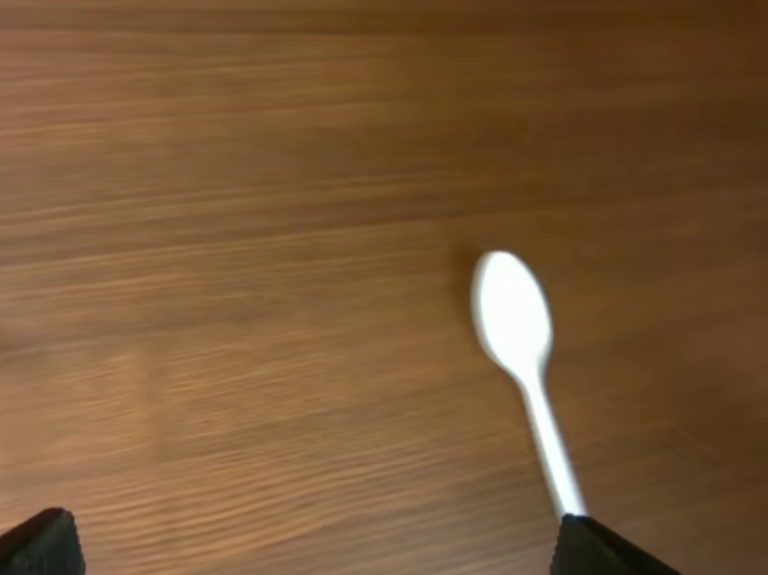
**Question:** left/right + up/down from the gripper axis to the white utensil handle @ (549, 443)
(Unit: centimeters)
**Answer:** Right by 11.6 centimeters and down by 10.5 centimeters

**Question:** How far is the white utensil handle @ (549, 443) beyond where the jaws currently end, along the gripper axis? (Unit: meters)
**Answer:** 0.172 meters

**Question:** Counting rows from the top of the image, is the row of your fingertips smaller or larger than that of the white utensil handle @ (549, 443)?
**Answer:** Larger

